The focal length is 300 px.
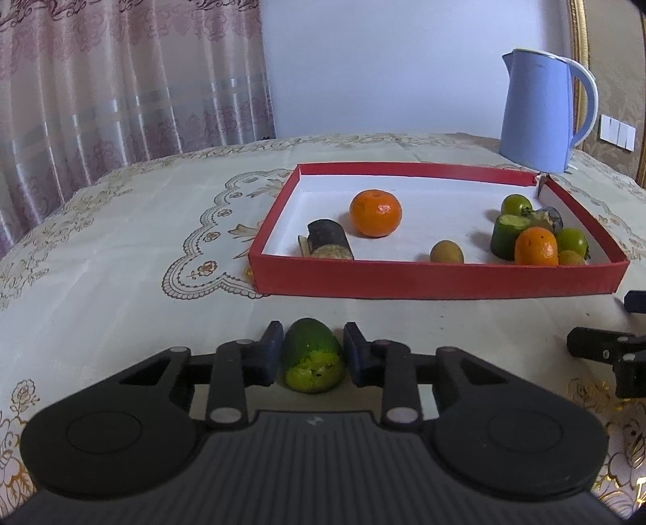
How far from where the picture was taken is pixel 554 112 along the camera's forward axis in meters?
0.359

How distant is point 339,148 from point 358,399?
1.481 feet

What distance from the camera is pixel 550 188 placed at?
0.276 m

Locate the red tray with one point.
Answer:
(435, 279)

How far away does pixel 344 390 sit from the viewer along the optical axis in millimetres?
138

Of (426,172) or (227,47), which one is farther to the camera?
(227,47)

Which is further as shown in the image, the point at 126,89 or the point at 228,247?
the point at 126,89

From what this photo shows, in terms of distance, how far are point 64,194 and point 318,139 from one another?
2.110 ft

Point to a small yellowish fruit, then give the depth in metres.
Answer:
(570, 256), 0.170 metres

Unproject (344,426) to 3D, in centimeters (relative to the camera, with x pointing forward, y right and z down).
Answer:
(5.7, 0.6, 3.7)

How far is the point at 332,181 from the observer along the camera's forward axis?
0.334 m

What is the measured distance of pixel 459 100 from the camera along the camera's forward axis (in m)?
0.930

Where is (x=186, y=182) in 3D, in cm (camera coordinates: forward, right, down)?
(42.7, -19.9, -11.4)

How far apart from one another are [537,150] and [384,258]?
0.434m

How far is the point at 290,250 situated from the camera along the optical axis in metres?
0.247

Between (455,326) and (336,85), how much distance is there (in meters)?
1.152

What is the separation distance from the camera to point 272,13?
0.951m

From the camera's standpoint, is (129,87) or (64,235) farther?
(129,87)

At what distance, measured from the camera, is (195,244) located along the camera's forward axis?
270 mm
